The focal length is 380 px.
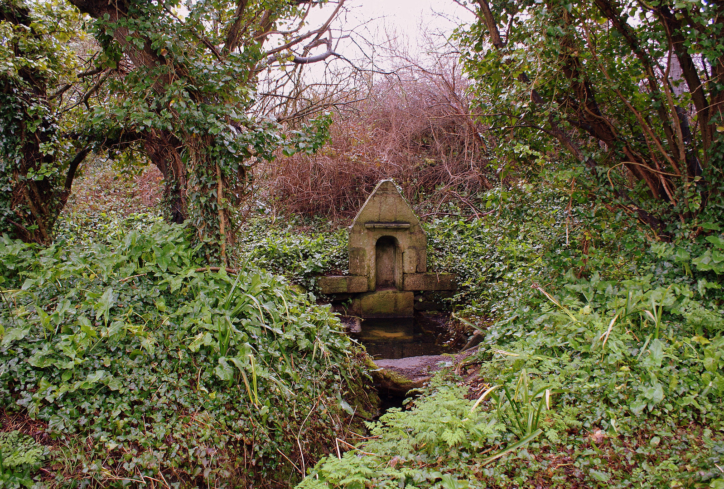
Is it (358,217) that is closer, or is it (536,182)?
(536,182)

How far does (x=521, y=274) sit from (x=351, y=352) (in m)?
2.21

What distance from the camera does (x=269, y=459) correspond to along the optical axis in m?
2.48

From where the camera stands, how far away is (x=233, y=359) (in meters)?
2.64

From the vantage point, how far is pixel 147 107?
3072 mm

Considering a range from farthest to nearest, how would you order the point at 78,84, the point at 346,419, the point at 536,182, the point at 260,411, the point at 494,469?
1. the point at 78,84
2. the point at 536,182
3. the point at 346,419
4. the point at 260,411
5. the point at 494,469

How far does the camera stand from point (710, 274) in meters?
2.85

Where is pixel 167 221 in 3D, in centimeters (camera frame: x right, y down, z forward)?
(-205, -24, 401)

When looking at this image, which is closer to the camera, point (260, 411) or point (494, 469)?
point (494, 469)

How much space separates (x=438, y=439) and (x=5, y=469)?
7.39 feet

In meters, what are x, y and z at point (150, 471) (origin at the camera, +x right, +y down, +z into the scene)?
(-1.18, 1.26, 2.11)

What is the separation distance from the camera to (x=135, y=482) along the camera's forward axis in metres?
2.08

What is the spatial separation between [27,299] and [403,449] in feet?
9.79

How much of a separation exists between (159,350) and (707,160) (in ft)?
14.3

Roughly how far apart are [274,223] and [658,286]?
766 cm

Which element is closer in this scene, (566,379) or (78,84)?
(566,379)

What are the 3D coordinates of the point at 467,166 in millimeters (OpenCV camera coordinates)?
(2864, -2125, 10320)

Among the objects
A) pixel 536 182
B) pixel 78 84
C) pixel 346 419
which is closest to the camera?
pixel 346 419

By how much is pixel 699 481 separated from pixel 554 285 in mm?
2033

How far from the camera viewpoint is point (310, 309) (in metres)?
3.71

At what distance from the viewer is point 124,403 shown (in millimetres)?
2318

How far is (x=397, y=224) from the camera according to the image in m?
6.13

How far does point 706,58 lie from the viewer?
287 centimetres
